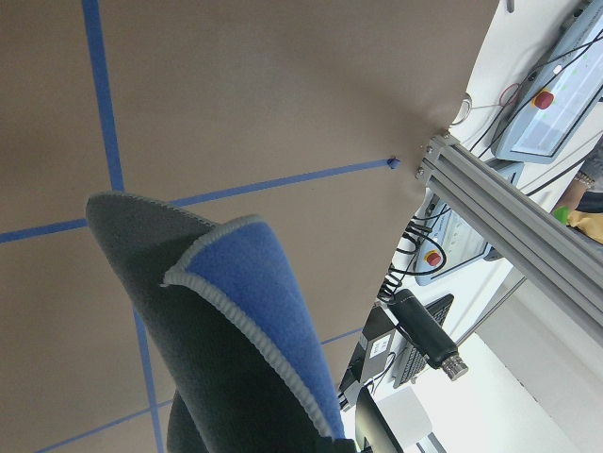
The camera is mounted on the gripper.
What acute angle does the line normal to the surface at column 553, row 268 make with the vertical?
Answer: Roughly 87 deg
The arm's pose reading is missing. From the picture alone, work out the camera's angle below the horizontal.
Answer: Roughly 37 deg
